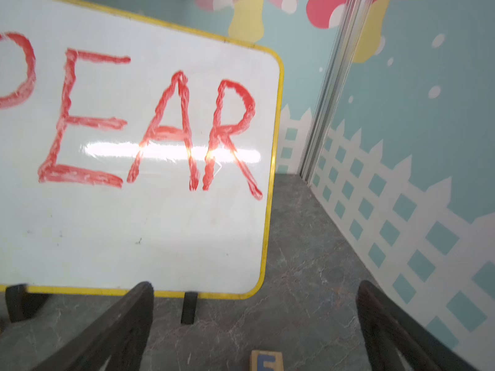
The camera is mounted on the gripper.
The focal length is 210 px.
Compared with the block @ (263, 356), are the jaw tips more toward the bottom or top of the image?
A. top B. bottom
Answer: A
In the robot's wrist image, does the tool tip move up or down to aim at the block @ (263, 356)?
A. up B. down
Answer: B
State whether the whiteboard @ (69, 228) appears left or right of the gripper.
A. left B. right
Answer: A
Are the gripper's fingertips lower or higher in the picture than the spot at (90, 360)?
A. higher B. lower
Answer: A
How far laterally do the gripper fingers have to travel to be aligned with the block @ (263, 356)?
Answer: Right: 0.7 centimetres.
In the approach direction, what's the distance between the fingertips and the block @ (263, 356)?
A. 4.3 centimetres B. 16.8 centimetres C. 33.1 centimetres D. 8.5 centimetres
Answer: A
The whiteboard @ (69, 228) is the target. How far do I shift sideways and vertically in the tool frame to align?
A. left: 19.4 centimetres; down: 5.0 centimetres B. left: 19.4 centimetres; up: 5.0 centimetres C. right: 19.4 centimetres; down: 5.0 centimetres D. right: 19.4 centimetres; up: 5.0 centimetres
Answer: A
